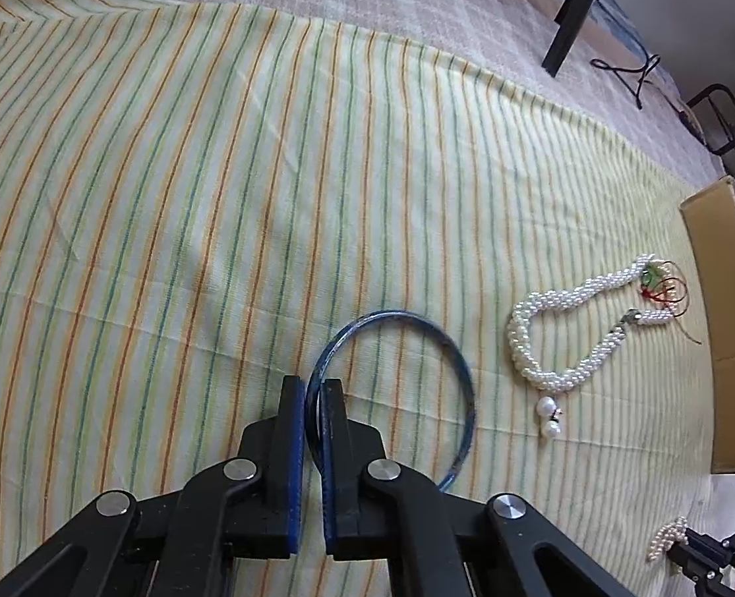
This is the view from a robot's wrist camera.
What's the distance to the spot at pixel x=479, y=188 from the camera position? About 18.3 cm.
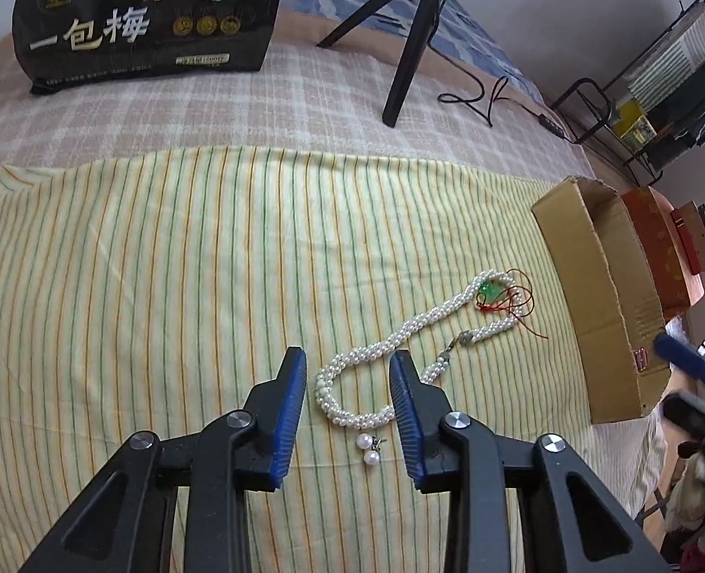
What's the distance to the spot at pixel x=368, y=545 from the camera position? About 14.3 cm.
